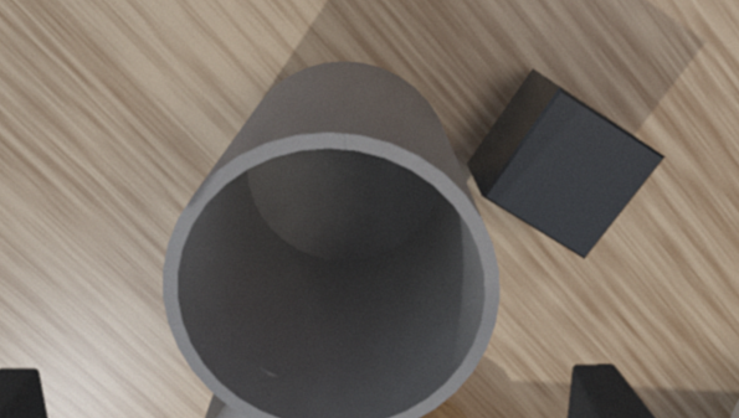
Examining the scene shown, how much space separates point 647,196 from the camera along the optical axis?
0.24 meters

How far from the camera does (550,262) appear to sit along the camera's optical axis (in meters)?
0.25

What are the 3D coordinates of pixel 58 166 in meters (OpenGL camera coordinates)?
(-0.101, 0.014, -0.242)

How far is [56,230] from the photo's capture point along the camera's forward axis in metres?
0.25

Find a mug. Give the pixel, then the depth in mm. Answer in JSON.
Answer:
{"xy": [330, 264], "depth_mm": 244}

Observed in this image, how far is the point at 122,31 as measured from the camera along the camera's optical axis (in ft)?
0.75

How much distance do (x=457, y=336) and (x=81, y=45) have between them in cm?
14.9

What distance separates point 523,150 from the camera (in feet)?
0.67

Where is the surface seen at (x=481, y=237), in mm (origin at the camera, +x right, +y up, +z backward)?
(22, -6, -146)

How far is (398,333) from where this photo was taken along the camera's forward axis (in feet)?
0.63

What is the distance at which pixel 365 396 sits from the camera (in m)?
0.17

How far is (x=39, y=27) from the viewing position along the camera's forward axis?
8.95 inches

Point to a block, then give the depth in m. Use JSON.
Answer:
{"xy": [560, 164], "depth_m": 0.205}
